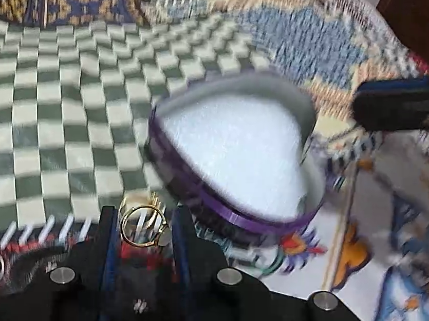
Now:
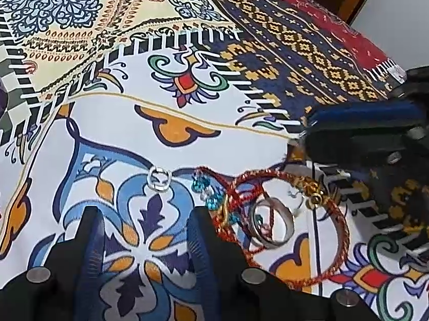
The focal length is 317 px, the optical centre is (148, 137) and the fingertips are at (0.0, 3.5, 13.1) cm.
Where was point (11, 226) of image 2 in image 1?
[347, 261]
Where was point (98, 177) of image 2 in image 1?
[414, 222]
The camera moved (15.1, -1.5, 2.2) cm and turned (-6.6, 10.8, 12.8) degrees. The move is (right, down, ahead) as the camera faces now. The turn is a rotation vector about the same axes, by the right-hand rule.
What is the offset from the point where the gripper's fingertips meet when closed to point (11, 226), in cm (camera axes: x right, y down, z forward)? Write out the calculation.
Same point in image 1: (347, 261)
Lens distortion: too large to triangulate
Depth by eye: about 13.4 cm
Right of the camera: about -6.4 cm
Down from the camera: about 4.2 cm
Offset = (right, down, depth) - fingertips = (-6.4, 4.2, 13.4) - (0.0, 3.5, 13.1) = (-6.4, 0.7, 0.3) cm
If I closed now, would that point be between the fingertips? no
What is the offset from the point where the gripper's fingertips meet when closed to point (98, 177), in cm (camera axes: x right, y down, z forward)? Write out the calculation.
Same point in image 1: (414, 222)
Lens distortion: too large to triangulate
Depth by eye: about 13.5 cm
Right of the camera = (x - centre x) * depth / focal length = (98 - 148) * 13.5 / 317 = -2.1 cm
Down from the camera = (y - centre y) * depth / focal length = (177 - 137) * 13.5 / 317 = 1.7 cm
Offset = (right, down, depth) - fingertips = (-2.1, 1.7, 13.5) - (0.0, 3.5, 13.1) = (-2.1, -1.8, 0.4) cm
If I closed now, would that point be between the fingertips? maybe
